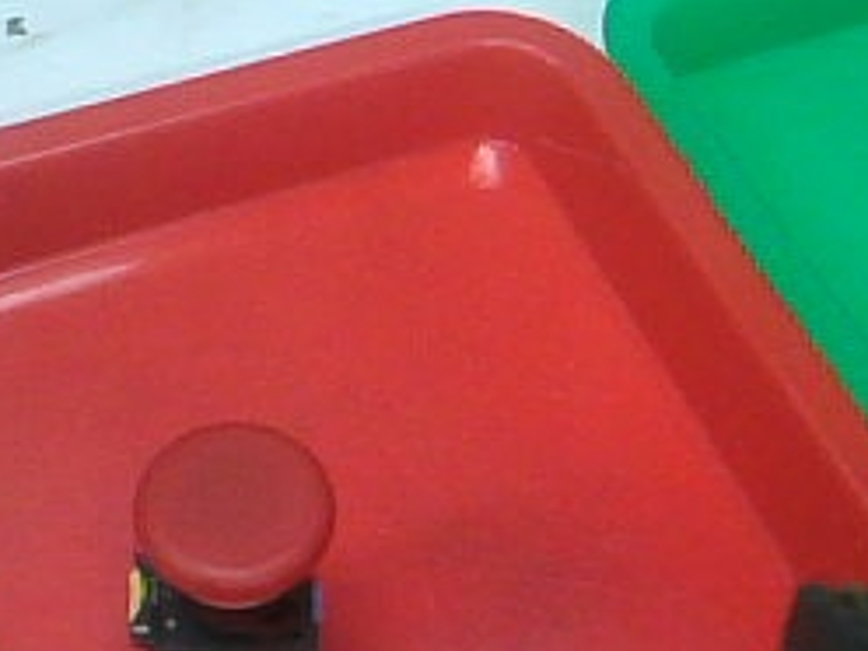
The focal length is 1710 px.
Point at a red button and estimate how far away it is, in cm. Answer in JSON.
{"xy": [232, 505], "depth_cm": 32.4}
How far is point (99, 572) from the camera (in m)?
0.397
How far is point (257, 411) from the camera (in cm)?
42.7
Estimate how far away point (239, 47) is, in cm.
50.7
